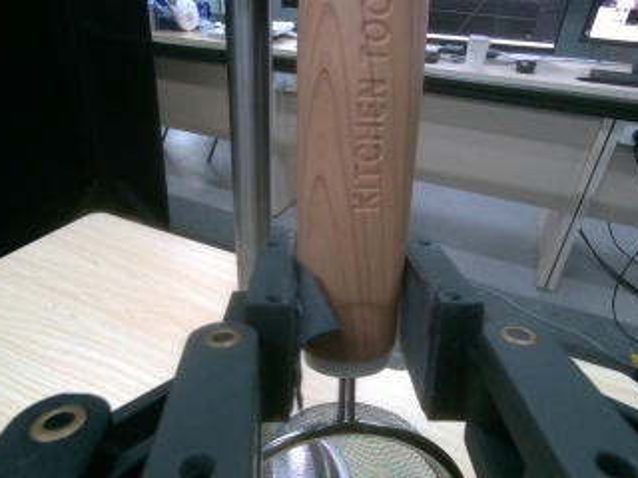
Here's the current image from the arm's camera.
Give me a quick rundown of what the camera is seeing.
A dark two-fingered gripper is around a wooden handle stamped with lettering, with a metal mesh utensil below it over a light wood tabletop. A vertical metal pole stands just behind the handle. Farther back there are office desks with monitors and a cup on them.
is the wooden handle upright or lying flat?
It's upright.
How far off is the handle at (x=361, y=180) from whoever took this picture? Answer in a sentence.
Seen from the camera, the handle at (x=361, y=180) lies at a depth of 3.3 in.
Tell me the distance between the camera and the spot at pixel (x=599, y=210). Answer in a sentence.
The spot at pixel (x=599, y=210) has a depth from the camera of 60.7 in.
